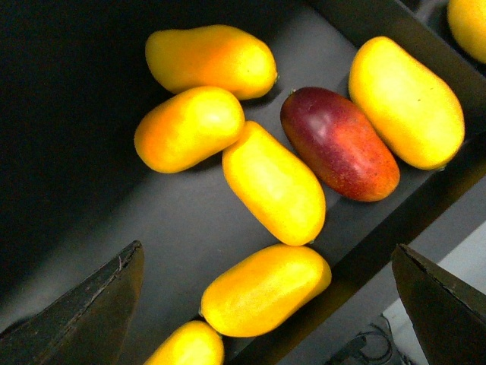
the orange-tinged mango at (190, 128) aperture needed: 2.2 in.
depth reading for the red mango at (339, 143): 9.0 in.
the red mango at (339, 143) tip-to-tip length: 4.4 in.
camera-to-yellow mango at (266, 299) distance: 9.6 in.
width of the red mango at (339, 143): 2.3 in.
